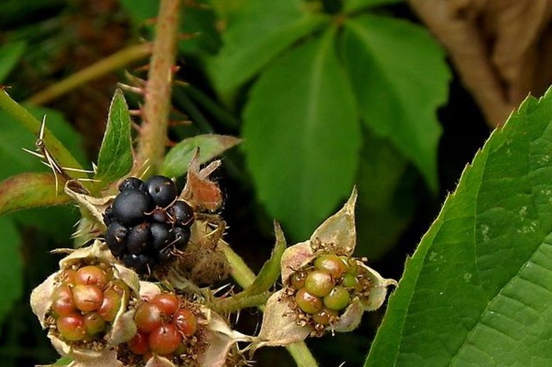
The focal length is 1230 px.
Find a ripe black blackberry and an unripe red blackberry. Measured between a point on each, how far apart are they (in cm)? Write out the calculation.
Ripe black blackberry: pixel (148, 223), depth ≈ 17.3 cm
Unripe red blackberry: pixel (87, 302), depth ≈ 16.3 cm
Offset across the image ≈ 1.3 cm
Depth offset = 17.3 - 16.3 = 1.0 cm
Straight-line distance = √(offset across the image² + depth offset²) = √(1.3² + 1.0²) = 1.6 cm
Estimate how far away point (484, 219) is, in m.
0.18
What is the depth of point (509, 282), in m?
0.19
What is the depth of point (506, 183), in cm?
18.2
